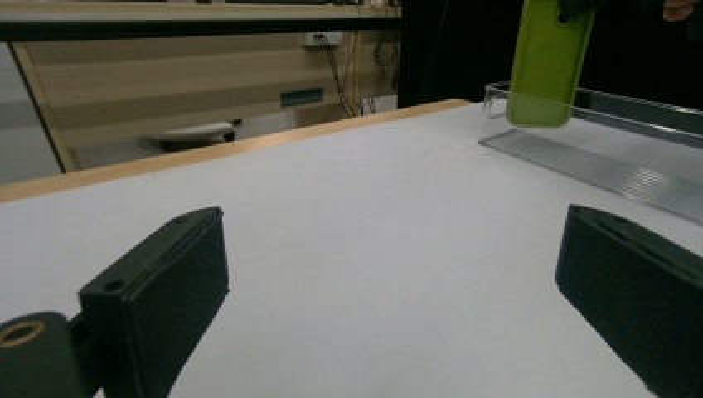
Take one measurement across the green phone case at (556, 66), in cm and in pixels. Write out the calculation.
True span: about 7.5 cm
Endpoints: (515, 57), (579, 72)
Apparent span = sqrt((579 - 515)^2 + (72 - 57)^2) = 66 px
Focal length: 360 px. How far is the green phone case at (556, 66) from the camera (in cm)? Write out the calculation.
Depth = focal length * true span / apparent span = 360 * 7.5 / 66 = 40.9 cm
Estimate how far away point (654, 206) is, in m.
0.335
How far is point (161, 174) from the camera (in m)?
0.364
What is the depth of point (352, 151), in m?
0.433
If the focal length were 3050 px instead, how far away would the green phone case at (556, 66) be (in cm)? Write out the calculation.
Depth = focal length * true span / apparent span = 3050 * 7.5 / 66 = 346.6 cm
